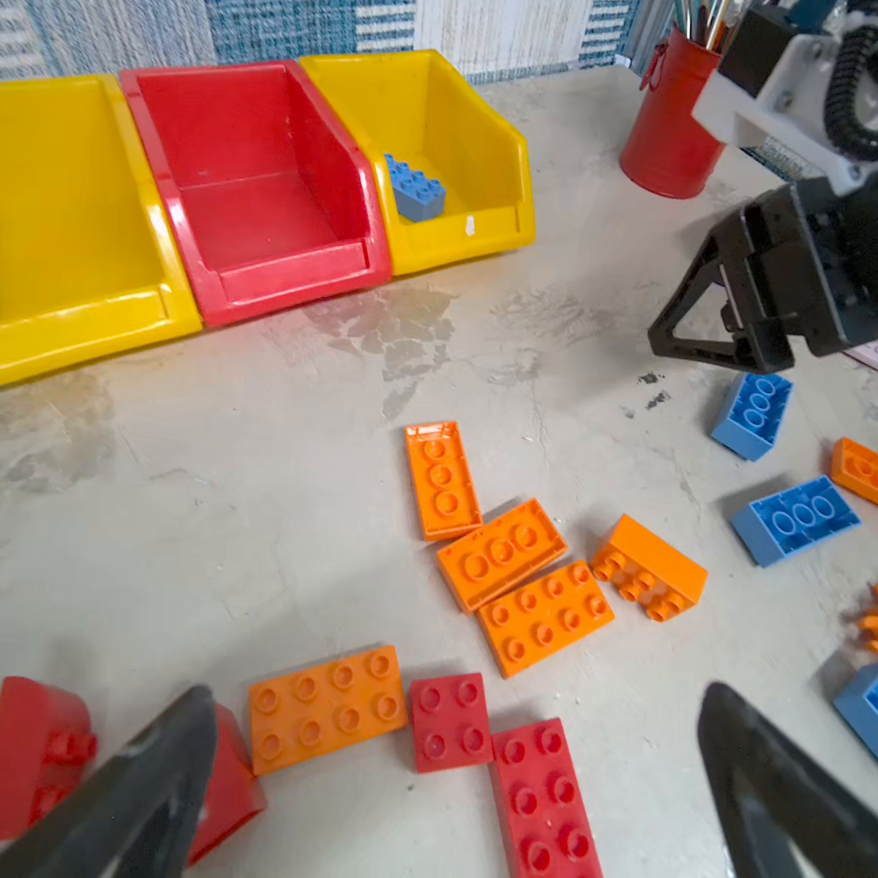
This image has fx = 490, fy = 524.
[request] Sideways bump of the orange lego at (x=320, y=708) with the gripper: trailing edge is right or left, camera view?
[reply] right
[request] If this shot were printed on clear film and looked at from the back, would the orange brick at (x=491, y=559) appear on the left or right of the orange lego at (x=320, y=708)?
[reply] left
